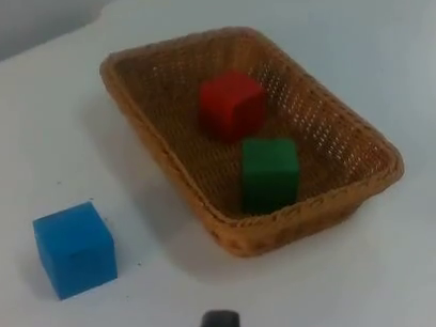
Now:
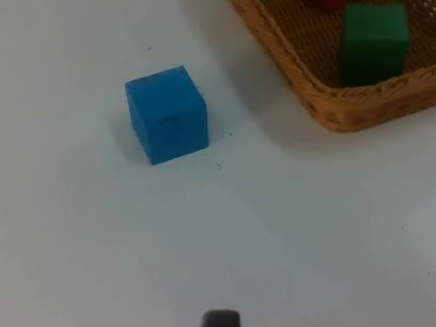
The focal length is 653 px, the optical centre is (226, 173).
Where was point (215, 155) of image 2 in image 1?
[124, 286]
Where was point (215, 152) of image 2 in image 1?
[124, 283]
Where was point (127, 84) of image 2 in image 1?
[35, 222]
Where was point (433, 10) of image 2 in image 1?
[321, 140]
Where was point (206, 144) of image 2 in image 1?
[115, 276]
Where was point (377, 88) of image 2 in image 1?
[273, 216]
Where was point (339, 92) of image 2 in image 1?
[238, 222]
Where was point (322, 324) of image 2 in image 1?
out of view
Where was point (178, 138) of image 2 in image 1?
[87, 272]
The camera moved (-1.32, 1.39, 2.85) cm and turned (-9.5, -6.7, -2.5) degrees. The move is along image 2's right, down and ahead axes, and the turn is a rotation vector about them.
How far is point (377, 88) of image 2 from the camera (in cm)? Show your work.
In image 1: (273, 216)
Lens distortion: small
Without the rotation = (273, 216) rotated by (9.5, 6.7, 2.5) degrees = (352, 111)
Parallax in x = 352 - 377 = -25 px
Pixels from centre = 352 - 226 = 126 px
Depth = (focal length · move right - pixels from centre · move ahead) / parallax = (653 · (-1.32) - 126 · 2.85) / (-25) = (-861.96 - 359.1) / (-25) = -1221.06 / (-25) = 48.8 cm
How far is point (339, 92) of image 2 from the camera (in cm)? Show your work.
In image 1: (238, 222)
Lens distortion: small
Without the rotation = (238, 222) rotated by (9.5, 6.7, 2.5) degrees = (315, 116)
Parallax in x = 315 - 339 = -24 px
Pixels from centre = 315 - 226 = 89 px
Depth = (focal length · move right - pixels from centre · move ahead) / parallax = (653 · (-1.32) - 89 · 2.85) / (-24) = (-861.96 - 253.65) / (-24) = -1115.61 / (-24) = 46.5 cm
